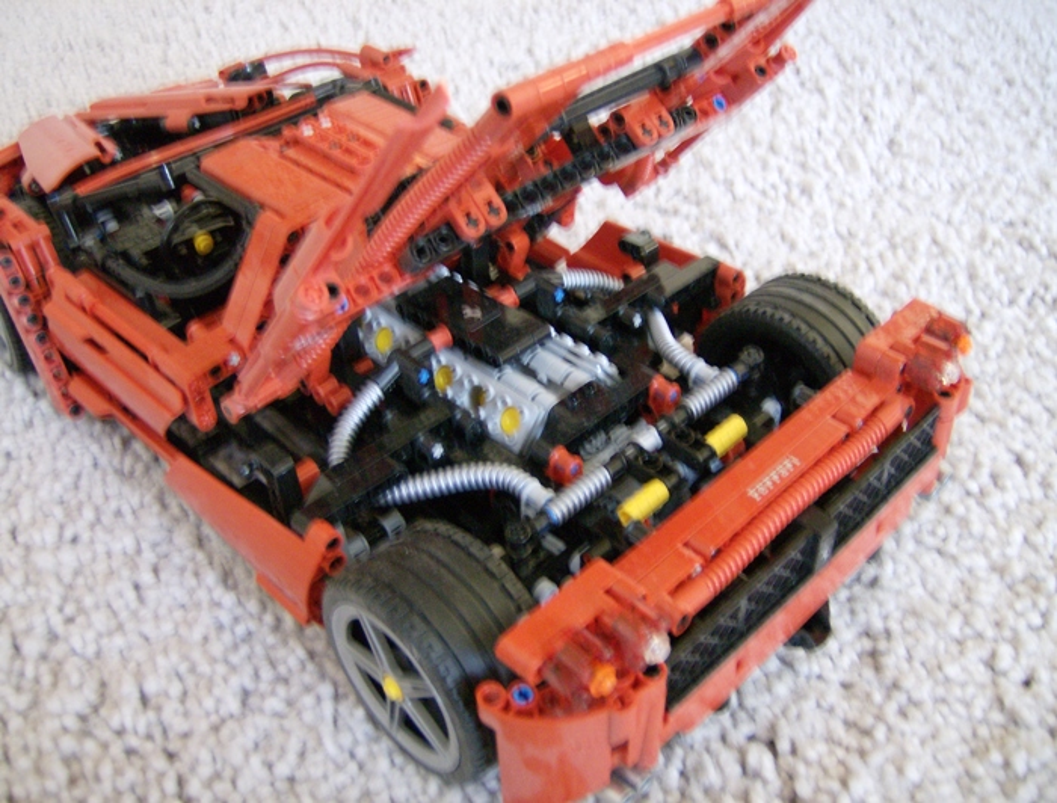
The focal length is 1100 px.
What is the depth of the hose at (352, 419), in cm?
35.8
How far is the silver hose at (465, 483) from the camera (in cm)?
33.8
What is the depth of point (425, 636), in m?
0.30
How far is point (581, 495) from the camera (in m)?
0.32
